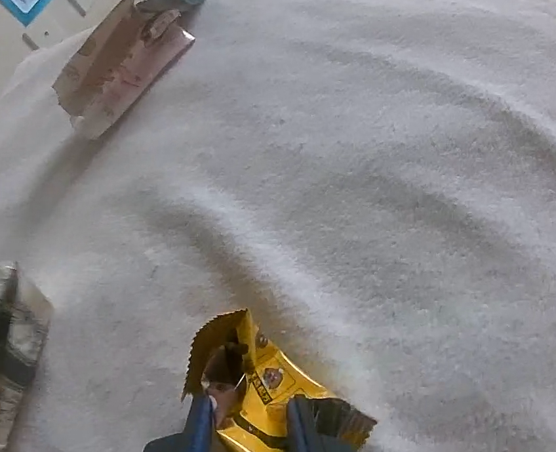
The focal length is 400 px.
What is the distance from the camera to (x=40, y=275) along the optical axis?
0.690 ft

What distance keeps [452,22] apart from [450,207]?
0.468 ft

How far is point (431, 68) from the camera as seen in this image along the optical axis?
0.20m

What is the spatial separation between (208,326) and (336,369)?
52mm

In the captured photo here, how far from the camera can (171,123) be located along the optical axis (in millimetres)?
235

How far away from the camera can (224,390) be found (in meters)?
0.12

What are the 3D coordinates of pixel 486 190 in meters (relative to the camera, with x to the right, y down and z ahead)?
(0.091, -0.019, 0.161)

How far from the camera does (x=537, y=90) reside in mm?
180

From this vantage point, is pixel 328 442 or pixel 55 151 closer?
pixel 328 442

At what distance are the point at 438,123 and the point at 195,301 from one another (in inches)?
5.66

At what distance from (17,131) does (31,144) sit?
45mm

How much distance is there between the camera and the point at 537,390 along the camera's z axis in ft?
0.39

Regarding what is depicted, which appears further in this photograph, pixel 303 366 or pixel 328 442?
pixel 303 366

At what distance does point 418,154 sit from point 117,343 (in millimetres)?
166

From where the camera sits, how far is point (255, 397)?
4.66 inches

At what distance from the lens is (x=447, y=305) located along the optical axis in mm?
143

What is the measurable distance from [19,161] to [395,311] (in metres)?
0.30

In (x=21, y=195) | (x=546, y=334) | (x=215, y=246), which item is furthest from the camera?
(x=21, y=195)

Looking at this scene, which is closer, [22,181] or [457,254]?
[457,254]

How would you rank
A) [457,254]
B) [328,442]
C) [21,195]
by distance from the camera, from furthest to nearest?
[21,195] → [457,254] → [328,442]

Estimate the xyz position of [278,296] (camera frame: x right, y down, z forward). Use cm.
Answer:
(0.0, 2.9, 16.2)

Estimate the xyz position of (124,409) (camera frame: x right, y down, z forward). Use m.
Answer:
(-0.069, 0.080, 0.156)

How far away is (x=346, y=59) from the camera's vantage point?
0.727ft
